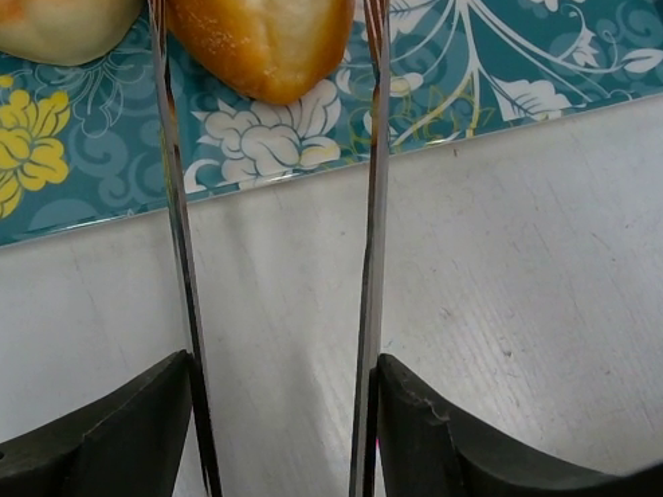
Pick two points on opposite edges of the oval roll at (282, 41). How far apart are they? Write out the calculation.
True size ≈ 6.7 cm
Endpoints: (180, 41), (346, 41)
Size in pixels = 346 - 180 = 166 px
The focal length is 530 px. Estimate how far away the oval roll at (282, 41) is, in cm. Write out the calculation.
Distance = focal length × true size / size in pixels = 530 × 6.7 / 166 = 21.4 cm
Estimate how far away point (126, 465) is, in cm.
9.6
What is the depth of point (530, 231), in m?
0.24
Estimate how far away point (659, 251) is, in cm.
24.4
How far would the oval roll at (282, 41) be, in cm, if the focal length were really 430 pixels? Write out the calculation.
Distance = focal length × true size / size in pixels = 430 × 6.7 / 166 = 17.4 cm
